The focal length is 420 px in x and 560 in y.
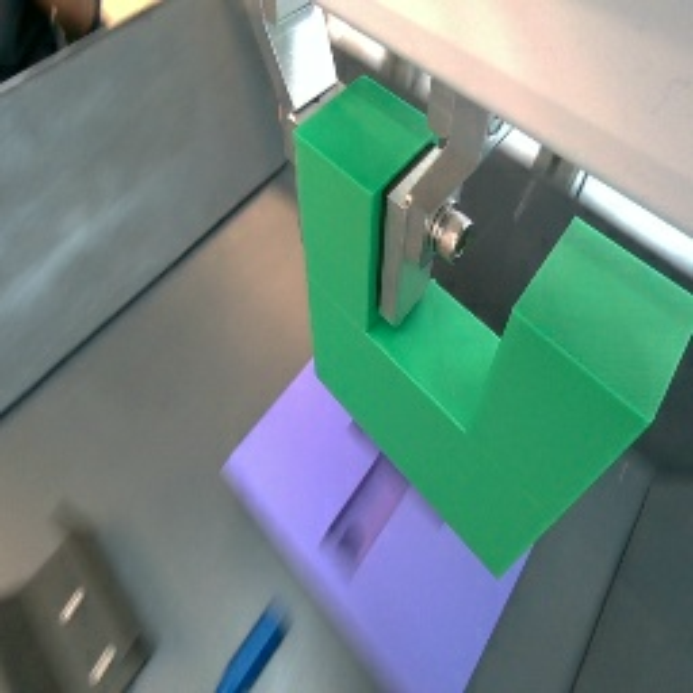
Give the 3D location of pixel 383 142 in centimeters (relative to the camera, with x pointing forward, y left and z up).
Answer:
(11.7, -1.2, 4.3)

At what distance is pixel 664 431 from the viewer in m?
0.41

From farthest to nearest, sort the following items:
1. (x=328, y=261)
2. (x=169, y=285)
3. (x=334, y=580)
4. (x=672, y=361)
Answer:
(x=169, y=285) > (x=334, y=580) > (x=328, y=261) > (x=672, y=361)

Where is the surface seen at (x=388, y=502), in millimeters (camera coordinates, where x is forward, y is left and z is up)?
(378, -45, -105)

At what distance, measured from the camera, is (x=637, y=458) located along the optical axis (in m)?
0.43

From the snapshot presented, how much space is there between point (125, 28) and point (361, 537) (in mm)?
521

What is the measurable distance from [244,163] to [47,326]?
0.29 metres

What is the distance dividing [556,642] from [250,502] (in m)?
0.29

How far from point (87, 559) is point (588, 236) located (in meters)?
0.40

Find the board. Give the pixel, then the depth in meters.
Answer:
[312, 466], 0.371 meters

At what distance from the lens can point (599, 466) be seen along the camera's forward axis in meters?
0.10

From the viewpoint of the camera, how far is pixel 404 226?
111mm

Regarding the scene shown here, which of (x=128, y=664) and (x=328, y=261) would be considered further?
(x=128, y=664)

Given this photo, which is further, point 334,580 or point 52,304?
point 52,304

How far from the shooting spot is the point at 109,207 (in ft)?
1.65

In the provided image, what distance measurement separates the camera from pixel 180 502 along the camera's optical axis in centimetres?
41.2

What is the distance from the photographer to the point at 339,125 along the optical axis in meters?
0.12

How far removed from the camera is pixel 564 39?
0.06m
